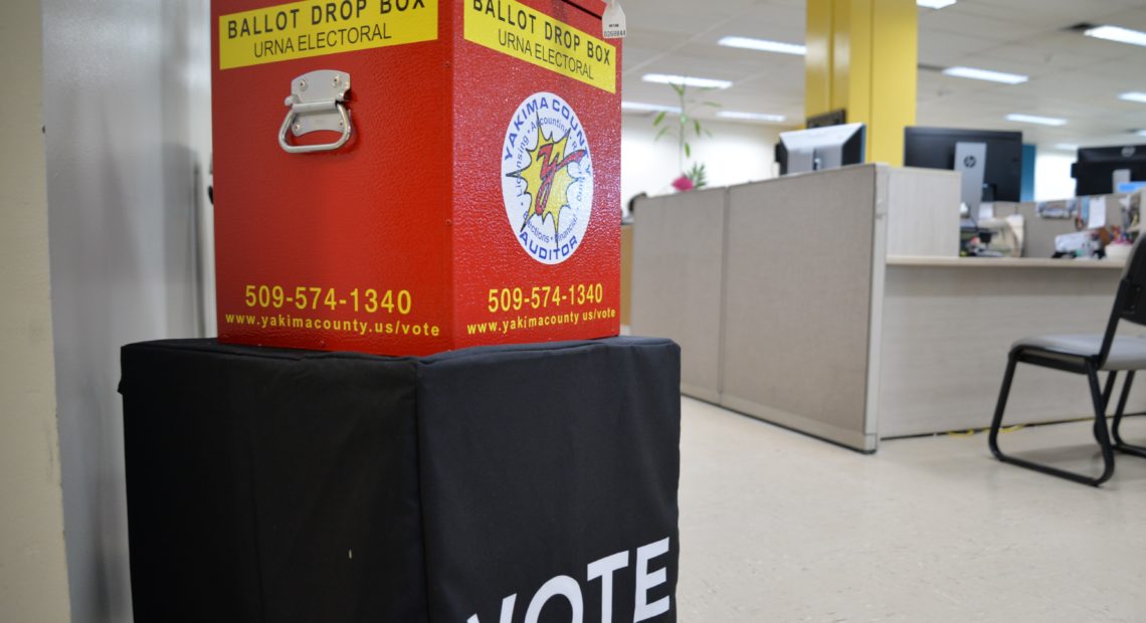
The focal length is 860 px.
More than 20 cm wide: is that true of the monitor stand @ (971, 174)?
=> nope
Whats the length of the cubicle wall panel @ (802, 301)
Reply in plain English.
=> Somewhere around 102 cm.
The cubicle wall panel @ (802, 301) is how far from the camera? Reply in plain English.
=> The camera is 348 cm from the cubicle wall panel @ (802, 301).
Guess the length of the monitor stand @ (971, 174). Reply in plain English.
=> I'd put the monitor stand @ (971, 174) at 38 cm.
